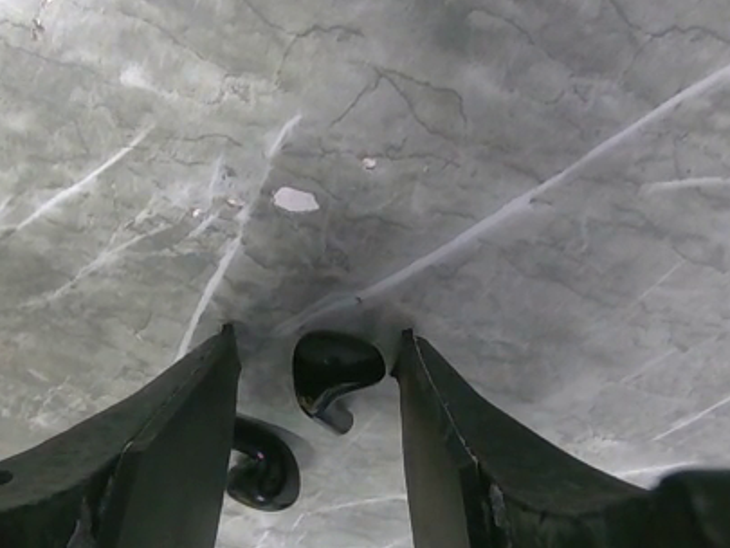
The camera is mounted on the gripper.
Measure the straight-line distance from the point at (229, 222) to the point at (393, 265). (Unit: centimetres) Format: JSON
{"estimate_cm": 3.3}

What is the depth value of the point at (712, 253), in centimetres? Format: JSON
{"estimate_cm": 13.9}

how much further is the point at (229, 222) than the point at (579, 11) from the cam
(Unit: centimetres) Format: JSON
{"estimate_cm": 2.1}

